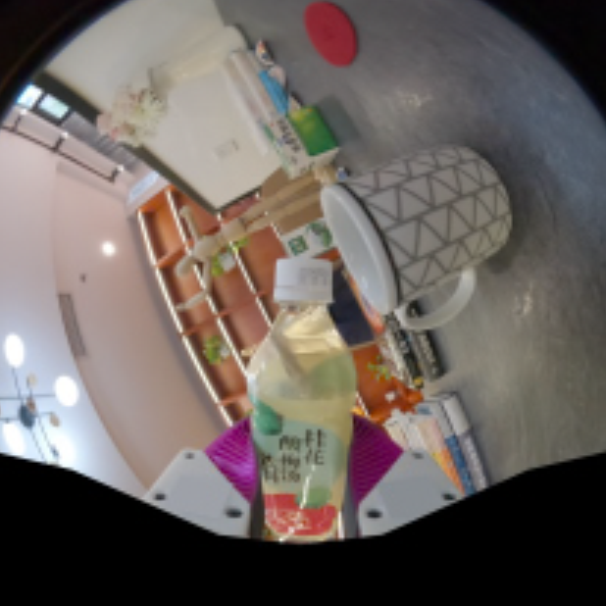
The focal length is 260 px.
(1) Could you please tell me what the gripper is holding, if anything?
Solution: A bottle of pale yellow drink
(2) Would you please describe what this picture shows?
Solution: A gripper with purple fingers holds a bottled drink near a patterned mug lying on its side on a grey surface, with a red disc, books and orange shelves also in view.
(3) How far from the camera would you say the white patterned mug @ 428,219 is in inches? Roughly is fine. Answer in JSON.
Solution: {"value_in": 4}
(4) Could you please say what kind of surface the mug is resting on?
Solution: It is resting on a smooth grey surface.
